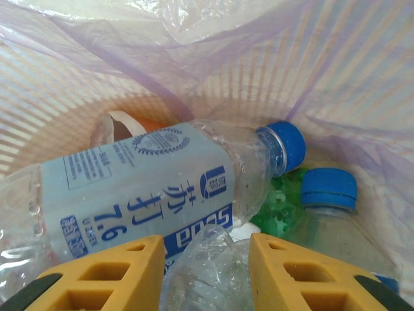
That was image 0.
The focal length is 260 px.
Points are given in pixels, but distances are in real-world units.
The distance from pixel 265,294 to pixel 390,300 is 3 centimetres.
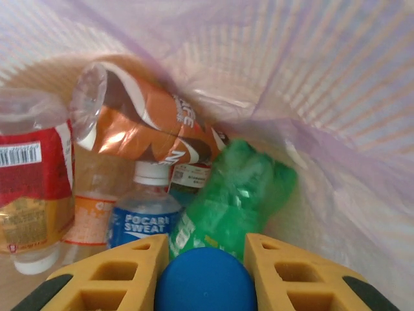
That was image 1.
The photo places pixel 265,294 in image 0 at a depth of 7 centimetres.
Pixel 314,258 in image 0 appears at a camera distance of 7 centimetres.
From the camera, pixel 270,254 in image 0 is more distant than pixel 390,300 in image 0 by 2 centimetres.
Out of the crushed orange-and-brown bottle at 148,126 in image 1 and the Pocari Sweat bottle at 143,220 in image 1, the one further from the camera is the Pocari Sweat bottle.
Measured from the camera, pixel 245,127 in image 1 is 21 centimetres away.
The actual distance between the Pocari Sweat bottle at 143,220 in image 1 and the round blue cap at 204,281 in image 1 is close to 15 centimetres.
